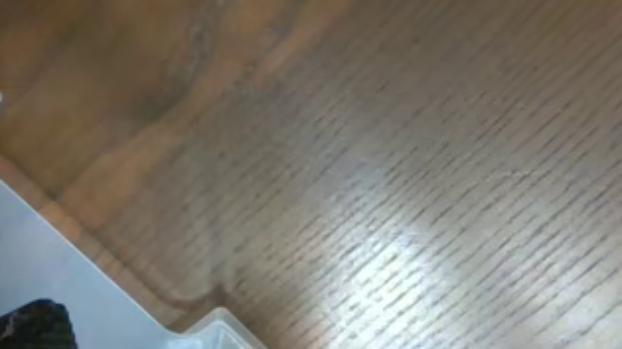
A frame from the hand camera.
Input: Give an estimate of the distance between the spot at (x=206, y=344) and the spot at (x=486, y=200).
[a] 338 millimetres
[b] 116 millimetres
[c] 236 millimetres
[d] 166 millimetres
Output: b
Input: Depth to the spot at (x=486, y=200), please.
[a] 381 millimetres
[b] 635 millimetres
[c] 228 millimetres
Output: c
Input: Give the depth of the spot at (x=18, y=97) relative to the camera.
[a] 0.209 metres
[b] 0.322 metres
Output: a
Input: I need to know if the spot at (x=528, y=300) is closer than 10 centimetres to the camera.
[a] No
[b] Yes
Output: a
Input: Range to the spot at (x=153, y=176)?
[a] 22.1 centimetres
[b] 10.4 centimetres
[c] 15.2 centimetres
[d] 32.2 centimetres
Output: a
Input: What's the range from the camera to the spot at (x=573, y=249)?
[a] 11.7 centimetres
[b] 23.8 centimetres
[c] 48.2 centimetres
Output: b
